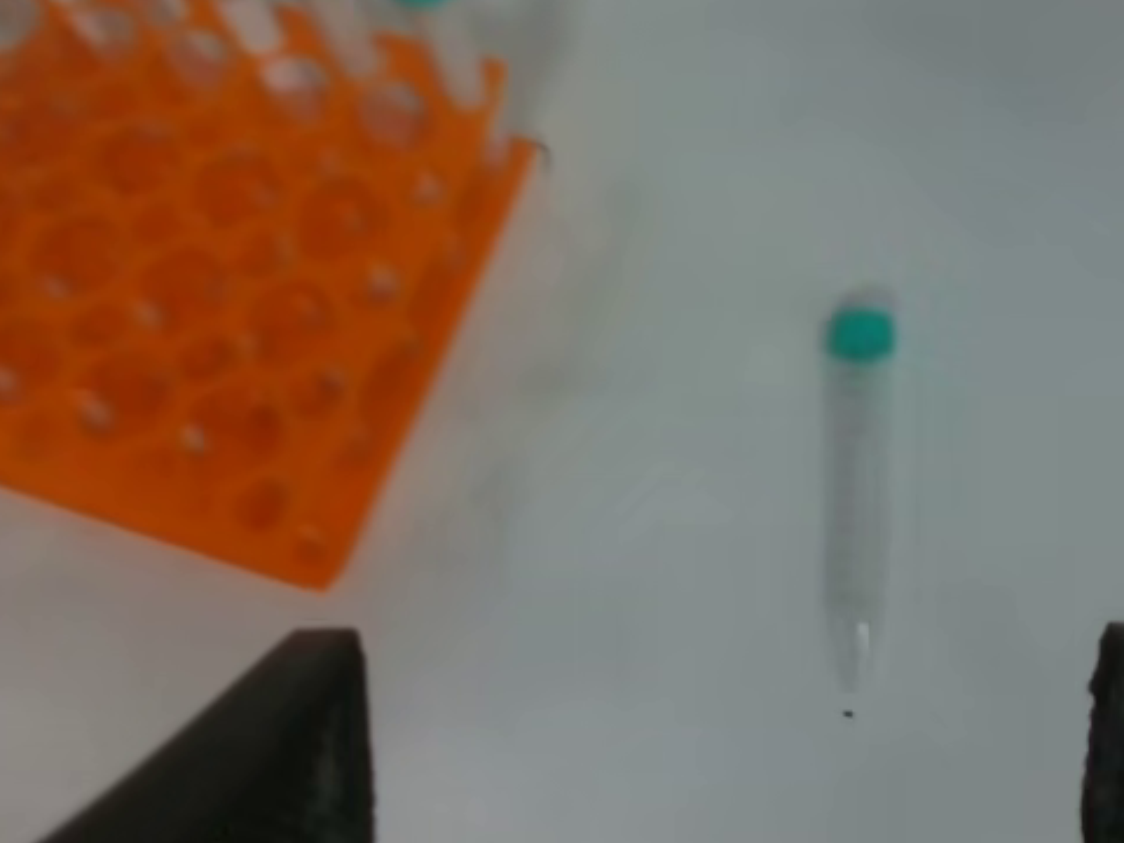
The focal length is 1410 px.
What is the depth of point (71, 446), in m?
0.40
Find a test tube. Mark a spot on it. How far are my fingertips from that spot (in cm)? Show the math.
Where the fingertips would meet: pixel (731, 729), depth ≈ 12.0 cm
Test tube: pixel (858, 476), depth ≈ 43.6 cm
Forward = object depth − fingertip depth = 43.6 − 12.0 = 31.6 cm
Right of the fingertips ≈ 5.2 cm
Down from the fingertips ≈ 0.3 cm
Total distance = √(forward² + right² + down²) = √(31.6² + 5.2² + 0.3²) = 32.0 cm
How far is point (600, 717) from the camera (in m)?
0.41
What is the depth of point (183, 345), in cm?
40.9
